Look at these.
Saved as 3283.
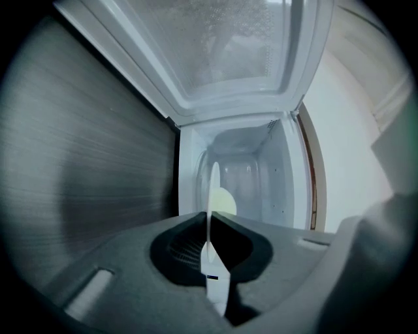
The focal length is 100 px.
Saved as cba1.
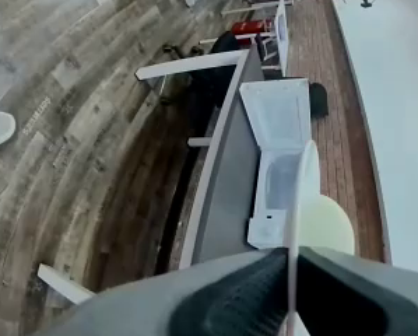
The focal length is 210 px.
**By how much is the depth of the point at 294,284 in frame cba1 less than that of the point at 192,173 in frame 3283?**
89 millimetres

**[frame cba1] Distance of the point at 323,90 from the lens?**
1461 millimetres

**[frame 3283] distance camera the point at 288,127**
147 millimetres

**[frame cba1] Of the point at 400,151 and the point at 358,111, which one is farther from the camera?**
the point at 358,111

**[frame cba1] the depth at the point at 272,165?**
993 millimetres

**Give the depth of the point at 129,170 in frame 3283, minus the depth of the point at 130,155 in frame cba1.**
-1199 millimetres

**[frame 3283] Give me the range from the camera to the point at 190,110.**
159 millimetres

